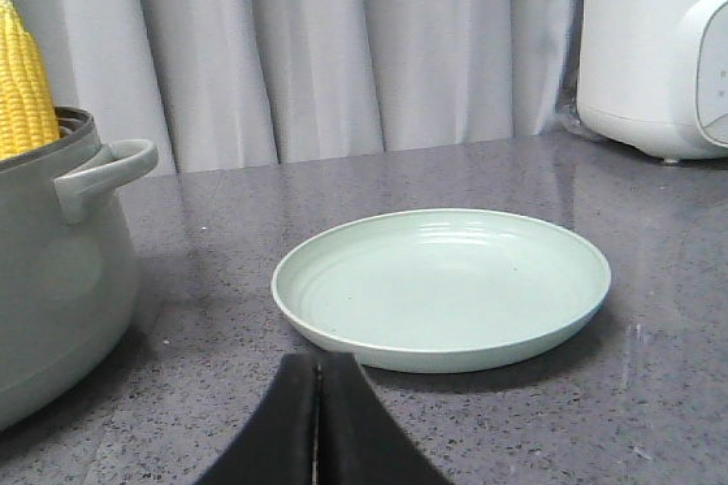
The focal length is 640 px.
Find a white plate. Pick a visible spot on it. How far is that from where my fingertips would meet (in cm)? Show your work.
Where the fingertips would meet: pixel (318, 402), depth ≈ 12.0 cm
White plate: pixel (445, 289), depth ≈ 41.4 cm
Forward = object depth - fingertip depth = 41.4 - 12.0 = 29.4 cm
Right of the fingertips ≈ 8.1 cm
Down from the fingertips ≈ 0.1 cm
Distance = √(forward² + right² + down²) = √(29.4² + 8.1² + 0.1²) = 30.5 cm
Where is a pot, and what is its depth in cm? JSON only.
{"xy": [21, 267], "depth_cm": 29.7}
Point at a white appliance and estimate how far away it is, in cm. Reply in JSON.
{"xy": [655, 87], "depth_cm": 58.3}
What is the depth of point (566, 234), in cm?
41.5
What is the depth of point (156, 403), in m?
0.344
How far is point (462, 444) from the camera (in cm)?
28.9
